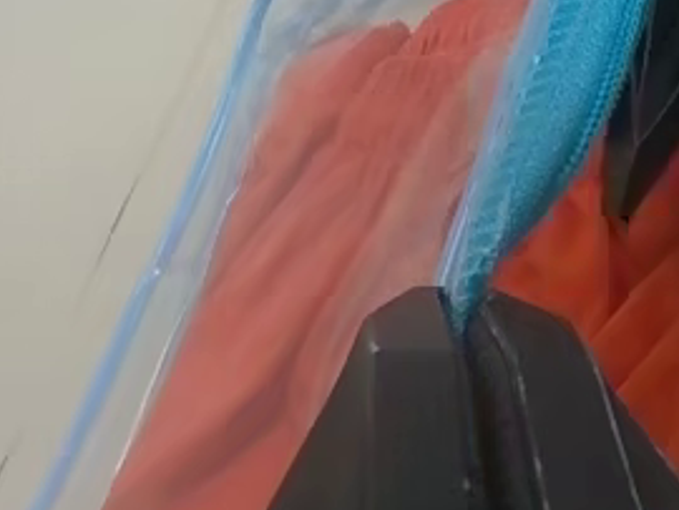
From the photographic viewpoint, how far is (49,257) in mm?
318

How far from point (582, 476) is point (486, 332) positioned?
18mm

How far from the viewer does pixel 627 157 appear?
150 millimetres

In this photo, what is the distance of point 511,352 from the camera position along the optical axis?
0.249ft

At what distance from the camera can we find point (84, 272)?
304 millimetres

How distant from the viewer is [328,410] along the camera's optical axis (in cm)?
7.4

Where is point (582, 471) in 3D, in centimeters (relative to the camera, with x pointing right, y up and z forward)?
(1.6, -1.4, 6.5)

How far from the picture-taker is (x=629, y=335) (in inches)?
5.91

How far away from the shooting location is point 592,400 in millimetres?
71

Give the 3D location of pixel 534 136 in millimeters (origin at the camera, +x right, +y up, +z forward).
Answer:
(20, 12, 104)

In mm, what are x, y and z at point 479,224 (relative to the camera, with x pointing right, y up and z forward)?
(14, 3, 97)

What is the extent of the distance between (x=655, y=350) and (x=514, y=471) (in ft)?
0.29

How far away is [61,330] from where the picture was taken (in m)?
0.30

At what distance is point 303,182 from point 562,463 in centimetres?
17.4

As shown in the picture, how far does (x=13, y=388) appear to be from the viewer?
299mm
